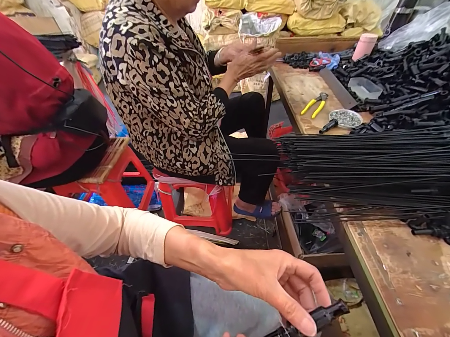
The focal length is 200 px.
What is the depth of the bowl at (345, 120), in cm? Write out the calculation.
Opposite edges: (329, 114), (362, 122)
Real span across the line of sight ≈ 10.7 cm
Apparent span = √((362 − 329)² + (122 − 114)²) = 34 px
Distance from the camera = focal length × real span ÷ apparent span = 200 × 10.7 ÷ 34 = 62.9 cm
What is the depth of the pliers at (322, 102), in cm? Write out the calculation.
Opposite edges: (321, 92), (302, 115)
Real span across the line of sight ≈ 10.1 cm
Apparent span = √((321 − 302)² + (115 − 92)²) = 30 px
Distance from the camera = focal length × real span ÷ apparent span = 200 × 10.1 ÷ 30 = 67.3 cm
